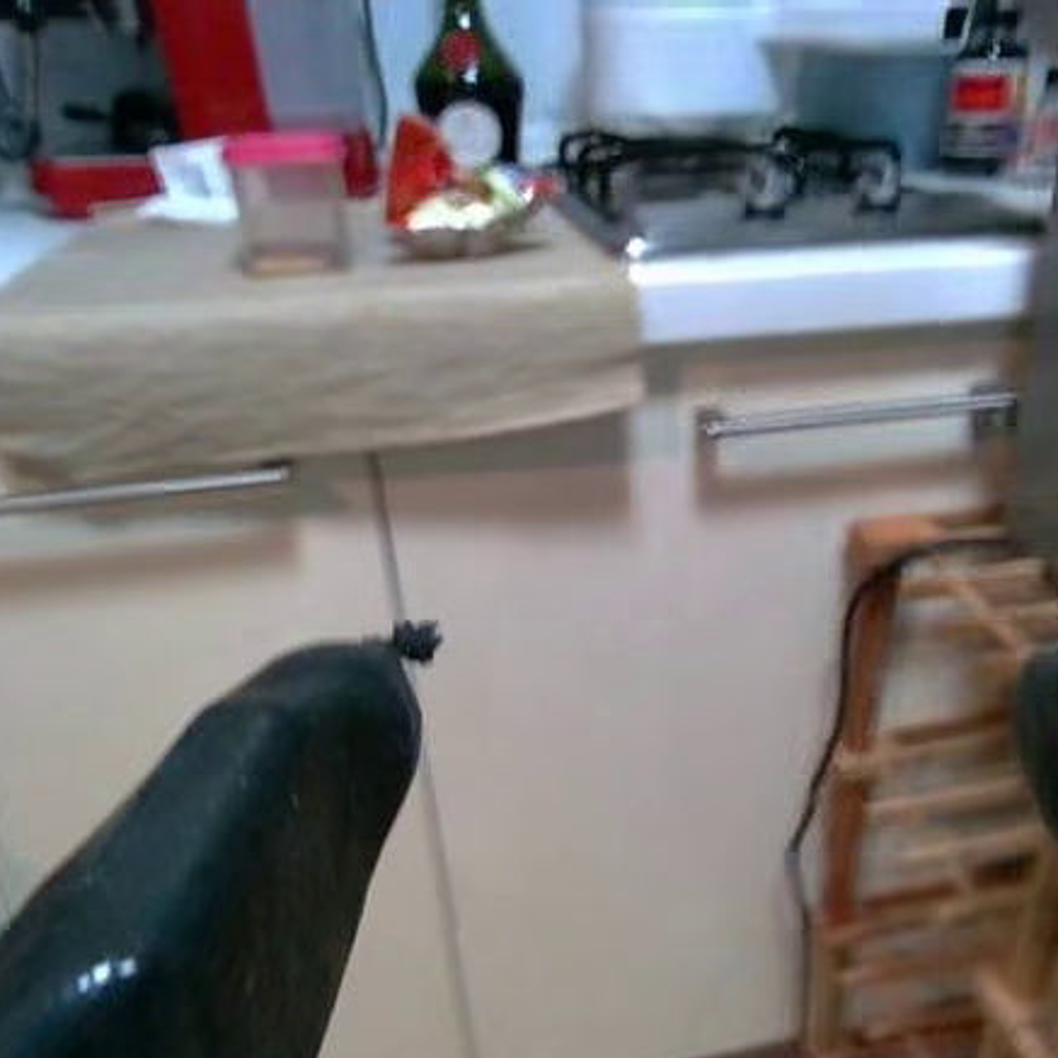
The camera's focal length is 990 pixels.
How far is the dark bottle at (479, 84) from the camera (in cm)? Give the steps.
Real span ~ 9.6 cm
Opposite edges: (415, 84), (521, 84)
Span in the image = 521 - 415 = 106 px
Depth = focal length * real span / span in the image = 990 * 9.6 / 106 = 89.7 cm
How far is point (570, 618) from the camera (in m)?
0.645
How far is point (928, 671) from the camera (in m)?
0.715
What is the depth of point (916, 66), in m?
0.886
